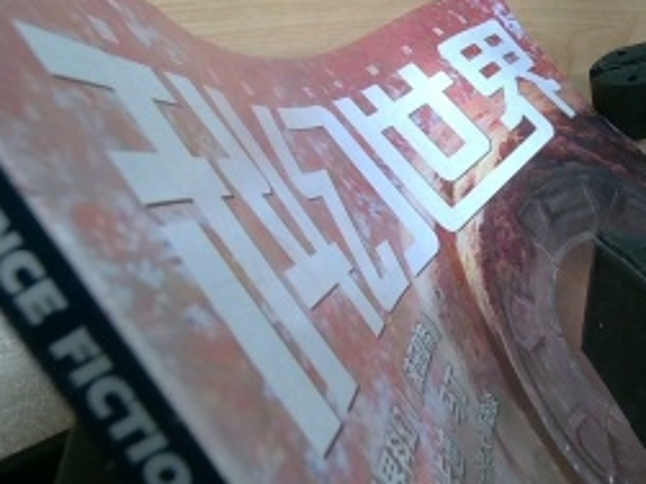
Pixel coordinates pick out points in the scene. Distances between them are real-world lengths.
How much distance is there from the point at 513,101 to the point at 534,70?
21 millimetres

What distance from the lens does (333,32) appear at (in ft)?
0.507

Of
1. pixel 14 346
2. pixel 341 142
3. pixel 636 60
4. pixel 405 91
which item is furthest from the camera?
pixel 636 60

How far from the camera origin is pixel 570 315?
0.125m

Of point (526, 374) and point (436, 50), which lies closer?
point (526, 374)

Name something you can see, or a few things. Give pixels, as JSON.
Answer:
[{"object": "magazine", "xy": [364, 305]}]

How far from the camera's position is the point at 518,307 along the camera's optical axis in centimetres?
12.1

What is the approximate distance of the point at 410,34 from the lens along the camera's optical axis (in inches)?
6.02

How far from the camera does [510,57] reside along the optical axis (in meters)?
0.164

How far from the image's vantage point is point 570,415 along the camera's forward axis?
11.2cm

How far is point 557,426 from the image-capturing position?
0.359 feet

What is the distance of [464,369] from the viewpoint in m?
0.104

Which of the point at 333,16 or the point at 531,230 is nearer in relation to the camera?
the point at 531,230

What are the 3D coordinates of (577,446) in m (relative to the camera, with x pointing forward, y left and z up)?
(0.109, -0.052, -0.042)

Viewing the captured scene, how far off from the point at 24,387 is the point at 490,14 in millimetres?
159

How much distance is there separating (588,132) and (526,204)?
4.0cm

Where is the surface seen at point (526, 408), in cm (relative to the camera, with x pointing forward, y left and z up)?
(10.9, -4.1, -3.4)

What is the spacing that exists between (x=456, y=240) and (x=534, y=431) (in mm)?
43
